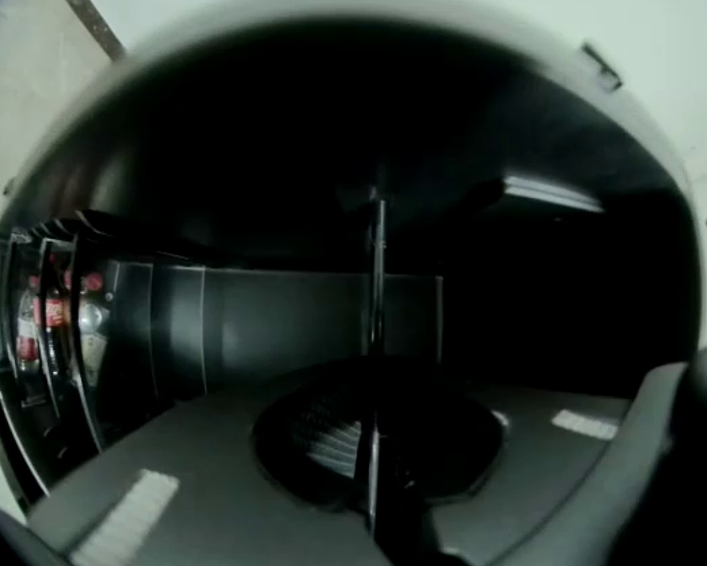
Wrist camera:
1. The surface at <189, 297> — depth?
344mm.
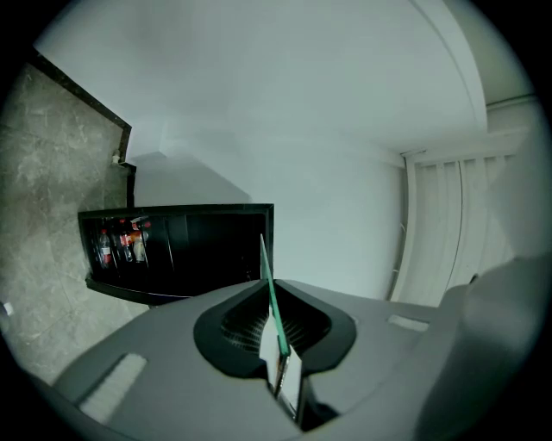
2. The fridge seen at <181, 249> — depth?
702mm.
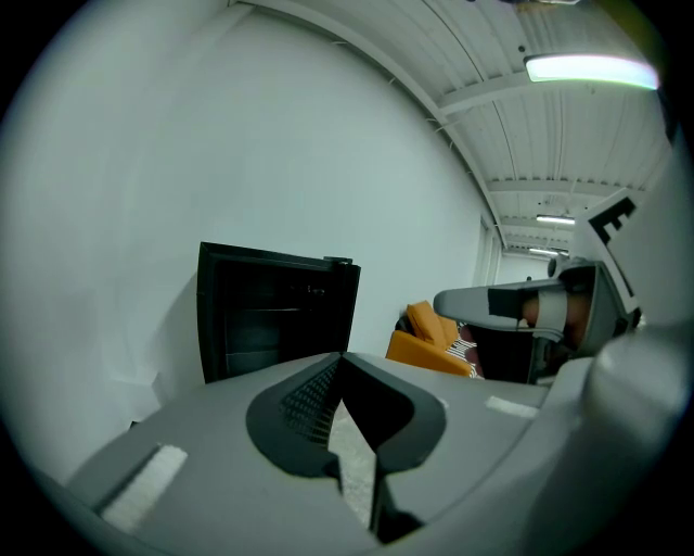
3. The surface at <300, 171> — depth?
724mm.
